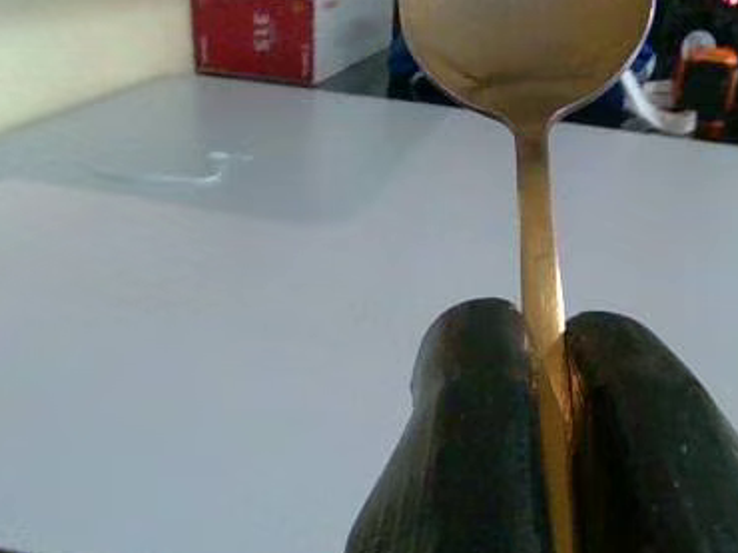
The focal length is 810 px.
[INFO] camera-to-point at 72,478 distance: 31.8 centimeters
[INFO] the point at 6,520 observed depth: 29.8 centimeters
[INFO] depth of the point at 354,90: 99.2 centimeters
